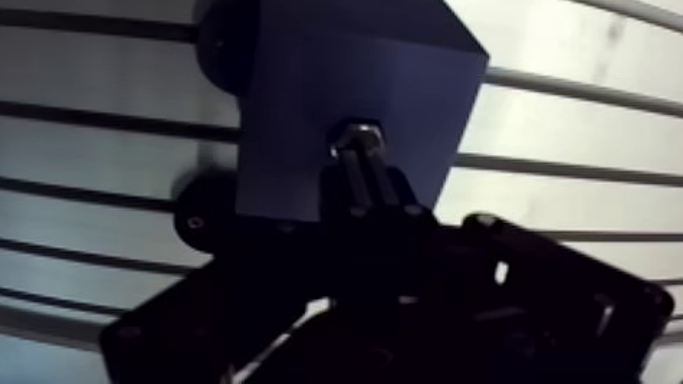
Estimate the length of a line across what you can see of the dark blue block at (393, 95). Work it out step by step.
Actual size ~ 7.4 cm
Opposite edges: (247, 90), (473, 98)
Size in the image = sqrt((473 - 247)**2 + (98 - 90)**2) = 226 px
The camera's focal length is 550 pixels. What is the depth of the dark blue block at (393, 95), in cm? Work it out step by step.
Depth = focal length * actual size / size in the image = 550 * 7.4 / 226 = 18.0 cm
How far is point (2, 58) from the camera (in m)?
0.242
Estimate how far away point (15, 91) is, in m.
0.252
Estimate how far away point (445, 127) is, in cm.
18.0
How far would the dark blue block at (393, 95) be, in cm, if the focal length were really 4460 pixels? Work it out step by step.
Depth = focal length * actual size / size in the image = 4460 * 7.4 / 226 = 146.0 cm
